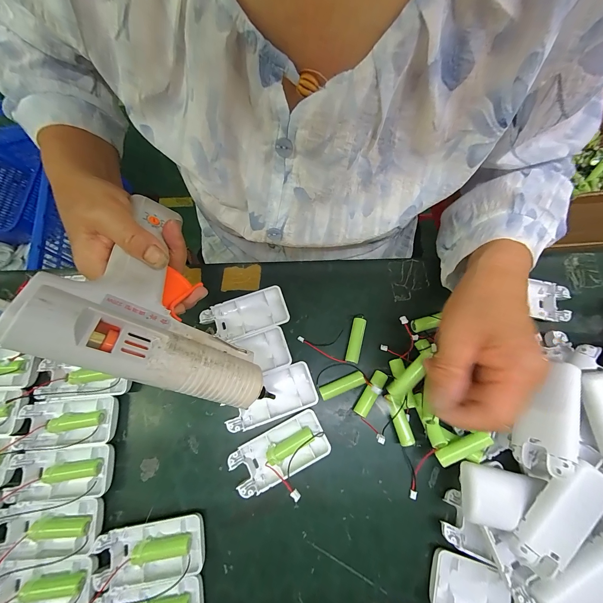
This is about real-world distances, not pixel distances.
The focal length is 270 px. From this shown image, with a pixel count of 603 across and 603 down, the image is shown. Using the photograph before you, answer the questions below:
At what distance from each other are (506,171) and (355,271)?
0.172 meters

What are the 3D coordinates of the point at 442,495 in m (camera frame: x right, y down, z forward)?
(0.137, 0.188, 0.263)

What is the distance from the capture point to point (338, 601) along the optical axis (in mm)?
242

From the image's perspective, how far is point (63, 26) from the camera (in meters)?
0.174

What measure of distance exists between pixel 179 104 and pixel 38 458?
35.0 cm

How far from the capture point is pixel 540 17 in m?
0.138

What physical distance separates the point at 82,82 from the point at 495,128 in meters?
0.368

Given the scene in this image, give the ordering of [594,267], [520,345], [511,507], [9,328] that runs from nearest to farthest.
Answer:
[9,328] < [520,345] < [511,507] < [594,267]

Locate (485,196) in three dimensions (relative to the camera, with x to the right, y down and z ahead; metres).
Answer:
(0.180, -0.103, 0.267)

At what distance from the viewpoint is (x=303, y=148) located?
0.636 ft

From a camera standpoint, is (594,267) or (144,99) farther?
(594,267)

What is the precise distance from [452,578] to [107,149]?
518 millimetres

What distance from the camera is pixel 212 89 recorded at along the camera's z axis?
169 mm

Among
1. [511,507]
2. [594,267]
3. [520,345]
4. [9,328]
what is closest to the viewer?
[9,328]

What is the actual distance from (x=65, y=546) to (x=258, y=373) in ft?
0.798

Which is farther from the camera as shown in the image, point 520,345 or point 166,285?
point 166,285

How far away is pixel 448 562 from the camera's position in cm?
24.9

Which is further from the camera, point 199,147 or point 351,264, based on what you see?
point 351,264

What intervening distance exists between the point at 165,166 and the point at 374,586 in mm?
1467

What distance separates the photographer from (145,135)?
0.217 meters

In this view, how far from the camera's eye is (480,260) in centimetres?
22.0

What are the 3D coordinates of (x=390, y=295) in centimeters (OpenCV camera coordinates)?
(10.6, -0.7, 32.5)

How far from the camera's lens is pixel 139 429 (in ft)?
0.927
